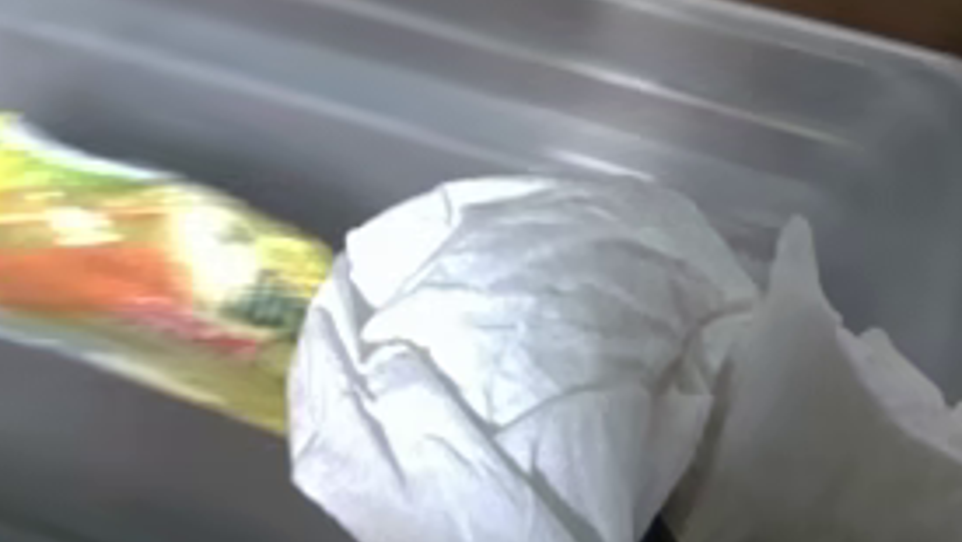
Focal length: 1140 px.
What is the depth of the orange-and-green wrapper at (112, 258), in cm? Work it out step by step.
True span ~ 4.4 cm
Endpoints: (84, 359), (139, 167)
Span in the image = sqrt((139 - 84)**2 + (359 - 167)**2) = 200 px
Depth = focal length * true span / span in the image = 1140 * 4.4 / 200 = 25.1 cm
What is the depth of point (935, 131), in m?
0.274
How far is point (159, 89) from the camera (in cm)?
29.1
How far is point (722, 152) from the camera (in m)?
0.270
